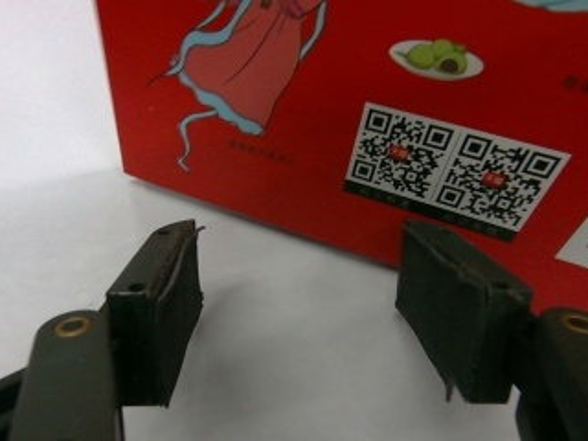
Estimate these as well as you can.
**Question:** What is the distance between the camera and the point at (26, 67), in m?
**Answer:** 0.169 m.

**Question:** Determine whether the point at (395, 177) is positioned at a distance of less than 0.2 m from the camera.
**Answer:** Yes.

